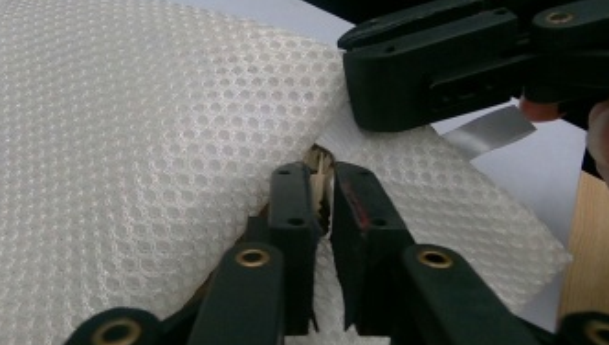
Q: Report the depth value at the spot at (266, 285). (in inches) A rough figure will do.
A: 2 in
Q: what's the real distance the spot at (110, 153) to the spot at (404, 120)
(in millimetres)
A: 81 mm
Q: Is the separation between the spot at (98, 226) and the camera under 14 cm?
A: yes
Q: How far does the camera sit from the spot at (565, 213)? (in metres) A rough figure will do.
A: 0.23 m
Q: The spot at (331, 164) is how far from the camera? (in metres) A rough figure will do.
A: 0.12 m
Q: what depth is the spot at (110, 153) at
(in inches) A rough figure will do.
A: 4 in
